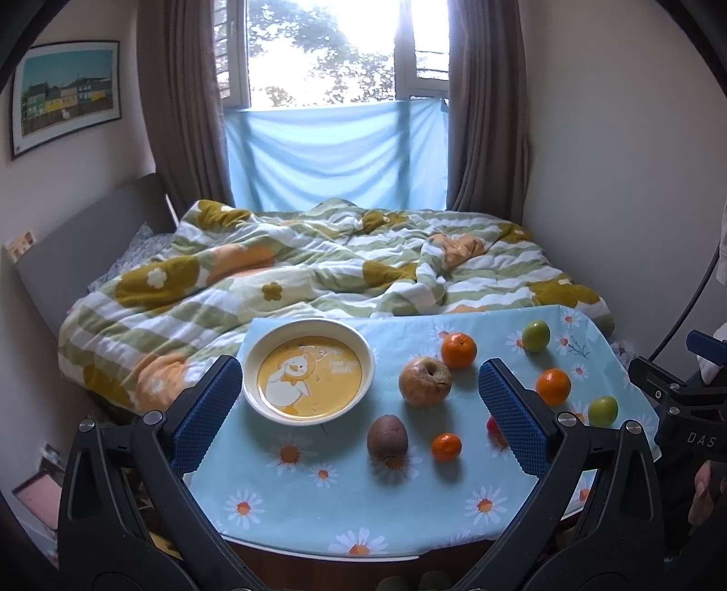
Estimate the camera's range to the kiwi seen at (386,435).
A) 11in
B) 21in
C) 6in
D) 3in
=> A) 11in
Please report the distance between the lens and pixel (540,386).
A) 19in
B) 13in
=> B) 13in
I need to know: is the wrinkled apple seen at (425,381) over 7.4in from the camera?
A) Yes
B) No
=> A) Yes
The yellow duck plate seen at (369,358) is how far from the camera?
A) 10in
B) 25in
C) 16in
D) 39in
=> C) 16in
